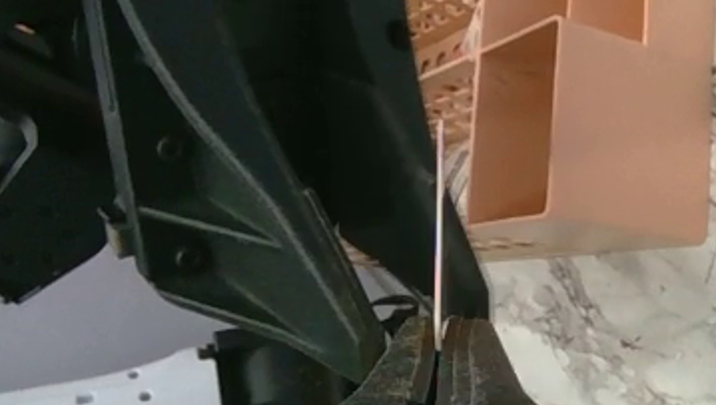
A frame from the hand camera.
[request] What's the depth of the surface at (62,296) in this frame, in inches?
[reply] 28.7 in
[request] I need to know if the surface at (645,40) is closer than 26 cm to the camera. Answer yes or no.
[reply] no
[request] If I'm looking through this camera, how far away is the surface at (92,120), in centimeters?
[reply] 31.7 cm
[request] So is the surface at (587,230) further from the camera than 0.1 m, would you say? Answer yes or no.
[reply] yes
